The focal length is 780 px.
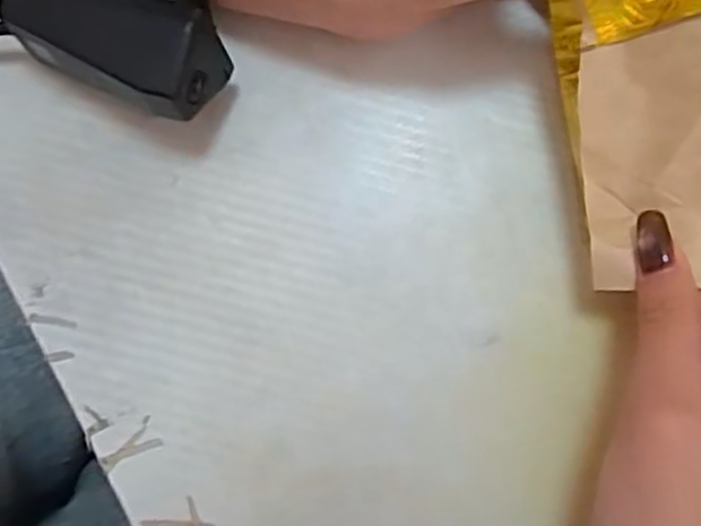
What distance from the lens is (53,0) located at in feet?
0.844

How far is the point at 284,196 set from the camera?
0.283m

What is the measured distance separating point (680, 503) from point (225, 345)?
0.154 m

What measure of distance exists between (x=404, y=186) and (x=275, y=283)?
57mm

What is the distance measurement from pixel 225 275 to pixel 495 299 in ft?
0.312

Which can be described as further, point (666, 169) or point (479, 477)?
point (479, 477)

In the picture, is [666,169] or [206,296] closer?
[666,169]

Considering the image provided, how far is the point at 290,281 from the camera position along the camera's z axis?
280mm

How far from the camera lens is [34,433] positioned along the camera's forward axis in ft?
1.303

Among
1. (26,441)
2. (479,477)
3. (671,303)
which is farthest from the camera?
(26,441)

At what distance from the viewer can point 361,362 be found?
274mm

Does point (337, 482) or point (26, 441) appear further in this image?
point (26, 441)

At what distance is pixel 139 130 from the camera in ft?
0.942

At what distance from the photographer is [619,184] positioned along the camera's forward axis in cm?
24.8

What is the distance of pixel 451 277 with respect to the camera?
276mm

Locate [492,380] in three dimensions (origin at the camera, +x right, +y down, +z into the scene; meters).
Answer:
(0.049, 0.040, 0.270)

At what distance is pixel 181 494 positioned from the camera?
27.2cm

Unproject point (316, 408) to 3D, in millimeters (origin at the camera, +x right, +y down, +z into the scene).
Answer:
(-11, 49, 273)

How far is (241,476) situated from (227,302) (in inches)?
2.27

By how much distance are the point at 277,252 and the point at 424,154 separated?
63 mm

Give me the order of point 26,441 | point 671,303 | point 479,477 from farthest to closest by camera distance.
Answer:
point 26,441, point 479,477, point 671,303

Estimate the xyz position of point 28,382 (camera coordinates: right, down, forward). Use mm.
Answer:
(-140, 51, 372)
